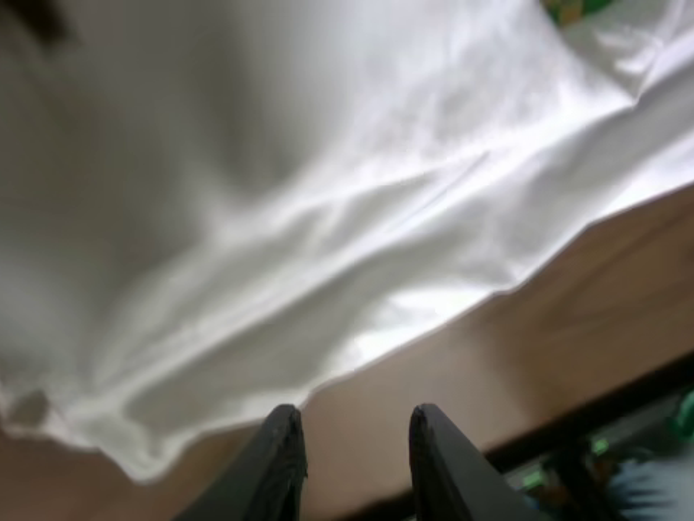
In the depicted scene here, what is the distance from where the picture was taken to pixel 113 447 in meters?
0.209

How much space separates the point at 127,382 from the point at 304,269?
0.083 m

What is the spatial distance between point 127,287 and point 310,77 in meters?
0.090

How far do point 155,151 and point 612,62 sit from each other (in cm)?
14.7

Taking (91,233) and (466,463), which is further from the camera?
(91,233)

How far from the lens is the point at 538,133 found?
0.159 meters

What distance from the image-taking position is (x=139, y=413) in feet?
0.656

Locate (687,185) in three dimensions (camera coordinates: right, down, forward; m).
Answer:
(0.161, -0.035, 0.216)

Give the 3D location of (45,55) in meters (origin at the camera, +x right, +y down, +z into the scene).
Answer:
(-0.068, -0.046, 0.106)

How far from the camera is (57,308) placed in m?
0.153

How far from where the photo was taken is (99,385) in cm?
18.1

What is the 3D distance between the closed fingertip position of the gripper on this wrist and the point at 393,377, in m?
0.158

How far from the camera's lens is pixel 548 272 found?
0.745 ft

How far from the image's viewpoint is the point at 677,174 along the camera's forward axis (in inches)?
7.98

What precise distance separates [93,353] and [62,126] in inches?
3.49

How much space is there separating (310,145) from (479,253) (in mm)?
91

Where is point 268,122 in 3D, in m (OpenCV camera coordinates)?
(-0.022, -0.039, 0.133)

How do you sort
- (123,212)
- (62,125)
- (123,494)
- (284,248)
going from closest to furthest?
1. (62,125)
2. (123,212)
3. (284,248)
4. (123,494)

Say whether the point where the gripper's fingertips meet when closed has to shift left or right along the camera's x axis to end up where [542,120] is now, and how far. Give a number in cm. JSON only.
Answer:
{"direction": "right", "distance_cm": 6.4}

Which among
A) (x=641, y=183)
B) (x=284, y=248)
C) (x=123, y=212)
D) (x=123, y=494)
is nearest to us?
(x=123, y=212)

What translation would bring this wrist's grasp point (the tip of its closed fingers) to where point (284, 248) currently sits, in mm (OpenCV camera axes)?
(-23, -38, 69)

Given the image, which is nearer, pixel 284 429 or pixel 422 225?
pixel 284 429

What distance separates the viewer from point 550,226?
0.640 ft

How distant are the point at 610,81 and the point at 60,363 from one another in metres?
0.216

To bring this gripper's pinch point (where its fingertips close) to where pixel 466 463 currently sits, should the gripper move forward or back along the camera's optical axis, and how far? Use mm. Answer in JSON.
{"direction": "back", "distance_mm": 29}

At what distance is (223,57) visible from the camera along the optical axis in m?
0.117

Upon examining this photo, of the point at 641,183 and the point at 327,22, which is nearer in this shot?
the point at 327,22
